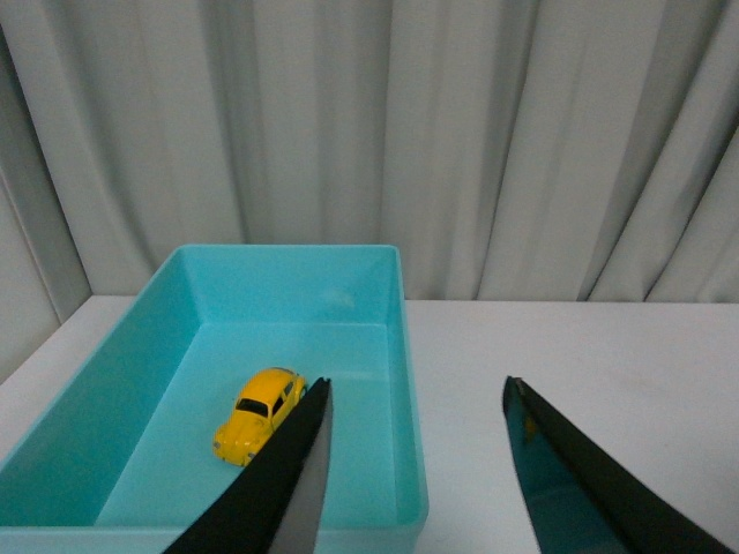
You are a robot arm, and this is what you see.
quick check: the yellow beetle toy at column 258, row 413 left or right of the tool tip
left

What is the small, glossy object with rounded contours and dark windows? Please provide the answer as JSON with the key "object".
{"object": "toy car"}

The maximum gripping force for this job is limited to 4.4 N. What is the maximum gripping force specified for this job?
4.4 N

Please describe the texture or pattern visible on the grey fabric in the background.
The grey fabric hangs in soft vertical folds.

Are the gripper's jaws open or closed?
Open

